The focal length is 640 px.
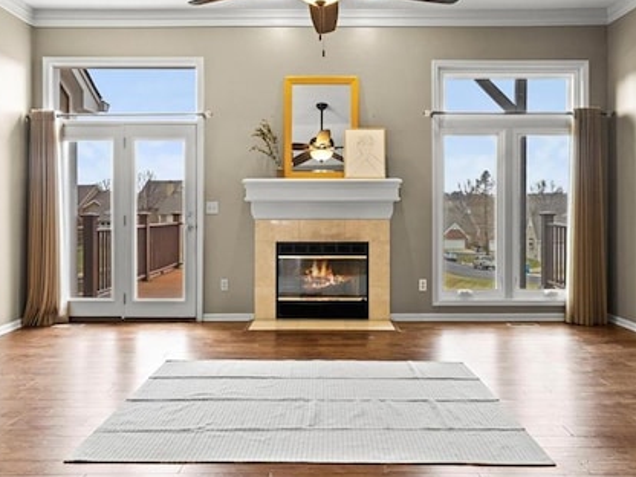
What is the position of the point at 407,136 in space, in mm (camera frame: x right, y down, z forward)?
(863, -982, 6097)

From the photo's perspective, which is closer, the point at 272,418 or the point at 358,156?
the point at 272,418

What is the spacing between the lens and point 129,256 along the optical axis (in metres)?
6.16

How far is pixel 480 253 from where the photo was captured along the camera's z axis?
6207mm

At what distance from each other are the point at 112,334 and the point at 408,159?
3132 millimetres

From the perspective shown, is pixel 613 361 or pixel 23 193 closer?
pixel 613 361

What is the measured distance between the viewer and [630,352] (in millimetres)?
4738

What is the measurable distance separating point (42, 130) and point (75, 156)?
0.40 metres

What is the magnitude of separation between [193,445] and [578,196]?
4.47 metres

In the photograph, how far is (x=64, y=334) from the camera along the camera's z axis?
5503 mm

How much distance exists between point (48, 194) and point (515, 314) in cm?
456

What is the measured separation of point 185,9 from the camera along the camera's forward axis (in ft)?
19.5

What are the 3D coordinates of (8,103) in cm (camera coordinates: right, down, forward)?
(-275, -120, 561)

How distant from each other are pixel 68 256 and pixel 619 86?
5454 millimetres

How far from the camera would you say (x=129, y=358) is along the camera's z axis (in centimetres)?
452

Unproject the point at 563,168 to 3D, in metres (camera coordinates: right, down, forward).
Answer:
(2.39, -0.68, 6.17)

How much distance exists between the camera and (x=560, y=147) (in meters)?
6.16

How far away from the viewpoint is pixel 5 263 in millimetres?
5616

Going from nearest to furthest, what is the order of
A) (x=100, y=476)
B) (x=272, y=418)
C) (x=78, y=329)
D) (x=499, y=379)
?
(x=100, y=476)
(x=272, y=418)
(x=499, y=379)
(x=78, y=329)

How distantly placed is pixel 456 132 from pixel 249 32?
221cm

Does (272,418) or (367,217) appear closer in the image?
(272,418)

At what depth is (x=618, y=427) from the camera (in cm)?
309

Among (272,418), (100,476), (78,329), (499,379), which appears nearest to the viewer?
(100,476)
